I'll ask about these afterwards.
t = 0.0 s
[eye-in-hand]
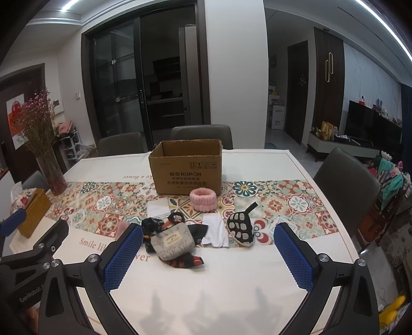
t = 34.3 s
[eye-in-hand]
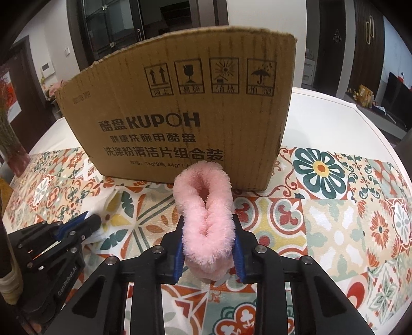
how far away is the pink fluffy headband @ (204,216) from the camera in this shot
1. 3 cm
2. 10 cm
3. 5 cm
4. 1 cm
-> 2
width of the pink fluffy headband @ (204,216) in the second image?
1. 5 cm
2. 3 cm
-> 2
